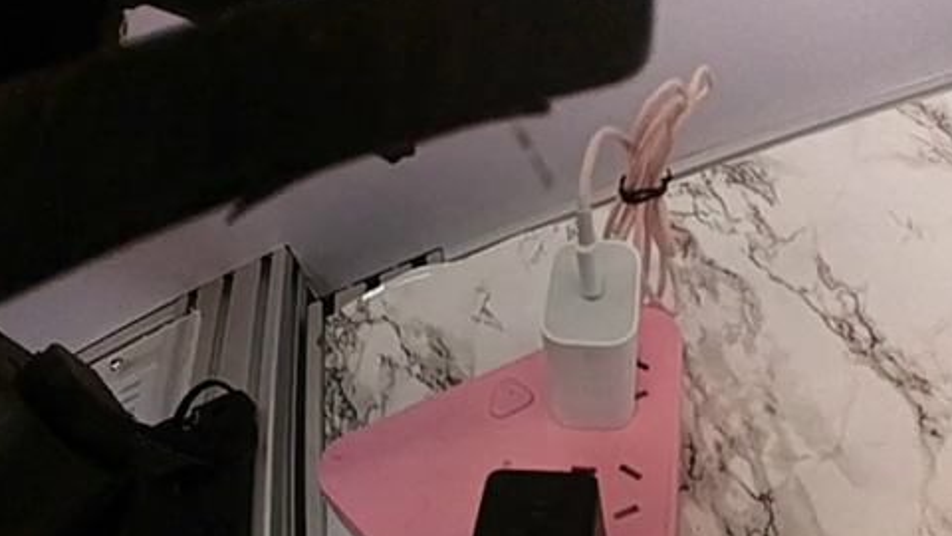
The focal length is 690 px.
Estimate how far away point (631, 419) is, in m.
0.21
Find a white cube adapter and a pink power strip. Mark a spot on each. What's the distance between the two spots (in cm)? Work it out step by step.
White cube adapter: at (590, 334), depth ≈ 18.7 cm
Pink power strip: at (405, 479), depth ≈ 21.2 cm
Offset in the image plane ≈ 6.9 cm
Depth offset = 21.2 - 18.7 = 2.5 cm
Straight-line distance = √(offset in the image plane² + depth offset²) = √(6.9² + 2.5²) = 7.3 cm
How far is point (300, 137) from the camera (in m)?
0.04
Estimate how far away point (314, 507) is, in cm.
27.9
